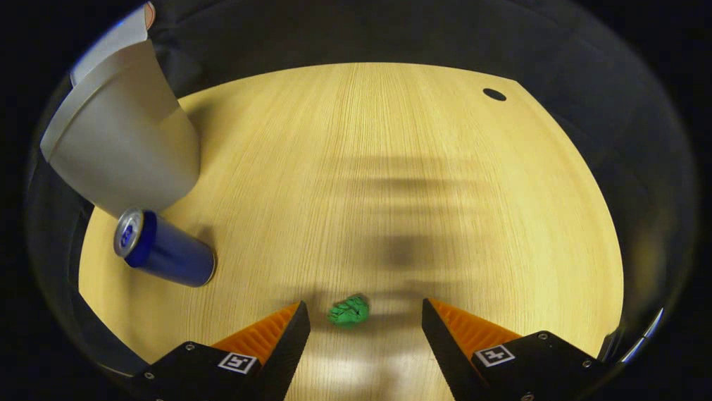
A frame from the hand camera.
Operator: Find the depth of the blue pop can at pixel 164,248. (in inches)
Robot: From where the picture was taken, the blue pop can at pixel 164,248 is about 5.4 in away.
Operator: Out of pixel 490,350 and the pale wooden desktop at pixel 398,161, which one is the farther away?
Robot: Between the pale wooden desktop at pixel 398,161 and pixel 490,350, the one that lies farther from the camera is the pale wooden desktop at pixel 398,161.
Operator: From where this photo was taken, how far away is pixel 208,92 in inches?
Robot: From the lens, pixel 208,92 is about 17.7 in away.
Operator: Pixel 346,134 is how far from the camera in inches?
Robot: Pixel 346,134 lies at roughly 11.7 in from the camera.
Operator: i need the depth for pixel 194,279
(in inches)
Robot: Pixel 194,279 lies at roughly 6.9 in from the camera.
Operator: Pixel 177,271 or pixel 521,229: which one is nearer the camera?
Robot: Weighing pixel 177,271 against pixel 521,229 for camera distance, the nearer is pixel 177,271.
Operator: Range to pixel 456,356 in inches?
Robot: Looking through the camera, pixel 456,356 is about 2.9 in away.
